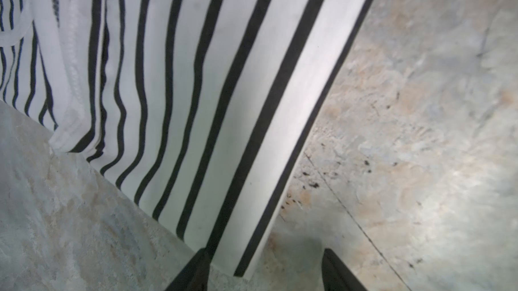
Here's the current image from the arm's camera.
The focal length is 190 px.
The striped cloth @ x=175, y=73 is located 10.5 cm from the end effector's fingertips.
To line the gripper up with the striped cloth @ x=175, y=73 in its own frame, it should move 5.3 cm to the left and 7.3 cm up.
